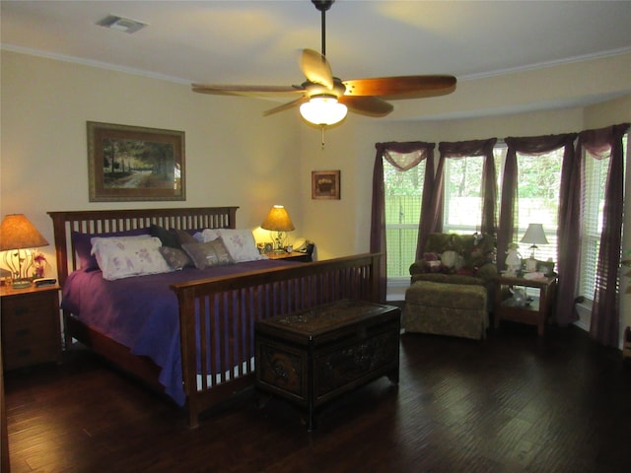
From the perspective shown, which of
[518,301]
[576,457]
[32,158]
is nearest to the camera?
[576,457]

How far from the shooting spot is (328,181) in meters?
5.91

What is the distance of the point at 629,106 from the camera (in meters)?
4.07

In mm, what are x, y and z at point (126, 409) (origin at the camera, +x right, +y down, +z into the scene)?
(-1241, 1138, 2994)

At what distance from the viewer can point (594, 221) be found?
4.64 metres

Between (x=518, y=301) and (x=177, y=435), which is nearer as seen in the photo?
(x=177, y=435)

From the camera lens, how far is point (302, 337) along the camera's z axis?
2.68 meters

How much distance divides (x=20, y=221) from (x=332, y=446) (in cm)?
292

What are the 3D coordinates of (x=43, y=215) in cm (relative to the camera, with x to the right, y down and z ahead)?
(-236, -18, 396)

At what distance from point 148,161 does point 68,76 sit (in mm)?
1002

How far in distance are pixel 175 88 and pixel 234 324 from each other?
2923 mm

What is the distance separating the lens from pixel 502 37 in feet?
11.5

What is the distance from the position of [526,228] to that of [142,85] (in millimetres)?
4373

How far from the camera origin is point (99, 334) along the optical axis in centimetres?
357

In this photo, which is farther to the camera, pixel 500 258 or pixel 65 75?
pixel 500 258

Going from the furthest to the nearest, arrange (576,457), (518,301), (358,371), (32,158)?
1. (518,301)
2. (32,158)
3. (358,371)
4. (576,457)

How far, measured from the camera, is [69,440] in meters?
2.62

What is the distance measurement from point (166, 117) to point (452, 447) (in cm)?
397

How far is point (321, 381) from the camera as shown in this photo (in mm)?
2754

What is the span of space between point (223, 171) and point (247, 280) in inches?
101

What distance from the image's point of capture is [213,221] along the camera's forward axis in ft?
16.9

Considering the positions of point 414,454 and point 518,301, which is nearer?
point 414,454

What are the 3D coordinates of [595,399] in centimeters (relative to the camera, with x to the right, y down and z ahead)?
(193, 112, 314)
